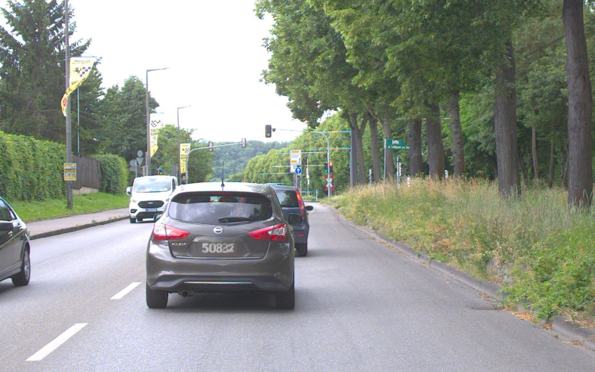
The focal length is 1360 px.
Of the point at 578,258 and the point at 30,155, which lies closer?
the point at 578,258

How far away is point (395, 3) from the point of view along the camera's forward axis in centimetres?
3515

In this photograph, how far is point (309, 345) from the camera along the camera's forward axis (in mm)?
13167

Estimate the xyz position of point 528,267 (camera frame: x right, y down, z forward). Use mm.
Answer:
(3022, 1053, 17767)

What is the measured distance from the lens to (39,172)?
64.2 m

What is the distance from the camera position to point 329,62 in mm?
48429

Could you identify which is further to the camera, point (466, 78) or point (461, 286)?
point (466, 78)

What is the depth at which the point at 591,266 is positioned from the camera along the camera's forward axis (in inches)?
595

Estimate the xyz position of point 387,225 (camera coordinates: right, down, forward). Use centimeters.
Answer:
(278, 122, 4185)

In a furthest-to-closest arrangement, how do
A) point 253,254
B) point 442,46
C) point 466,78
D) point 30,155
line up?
point 30,155 → point 466,78 → point 442,46 → point 253,254

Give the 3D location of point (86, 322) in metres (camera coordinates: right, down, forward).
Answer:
(-2.31, 1.48, 14.87)

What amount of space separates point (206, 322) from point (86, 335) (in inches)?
75.2

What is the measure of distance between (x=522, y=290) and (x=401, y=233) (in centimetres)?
1799

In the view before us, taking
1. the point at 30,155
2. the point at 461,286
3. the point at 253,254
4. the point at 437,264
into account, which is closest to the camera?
the point at 253,254

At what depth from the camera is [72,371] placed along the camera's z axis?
1094 cm

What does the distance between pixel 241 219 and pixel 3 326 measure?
2.89 meters

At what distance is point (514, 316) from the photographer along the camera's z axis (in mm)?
15853

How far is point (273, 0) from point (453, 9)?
72.9 ft

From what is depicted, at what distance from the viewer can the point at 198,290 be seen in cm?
1528

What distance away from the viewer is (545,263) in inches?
720

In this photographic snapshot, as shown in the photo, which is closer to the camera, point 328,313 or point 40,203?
point 328,313

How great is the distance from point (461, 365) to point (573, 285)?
381 centimetres

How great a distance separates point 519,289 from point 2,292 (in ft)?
22.7
